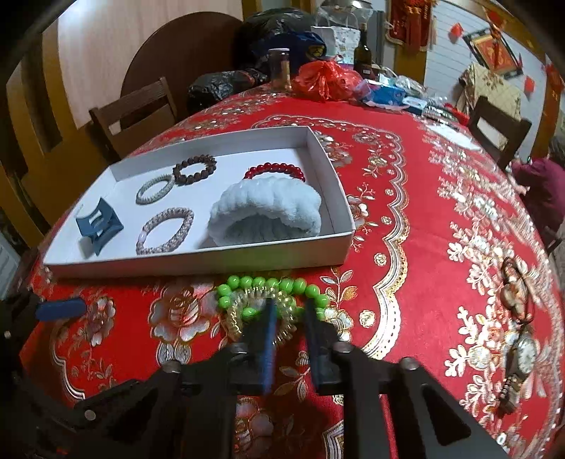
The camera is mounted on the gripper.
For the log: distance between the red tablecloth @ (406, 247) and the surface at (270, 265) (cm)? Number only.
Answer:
11.6
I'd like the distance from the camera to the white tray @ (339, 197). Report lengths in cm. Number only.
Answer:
16.4
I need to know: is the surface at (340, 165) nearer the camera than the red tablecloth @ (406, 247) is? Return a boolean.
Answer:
false
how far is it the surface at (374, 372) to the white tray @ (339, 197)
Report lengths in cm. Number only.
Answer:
13.2
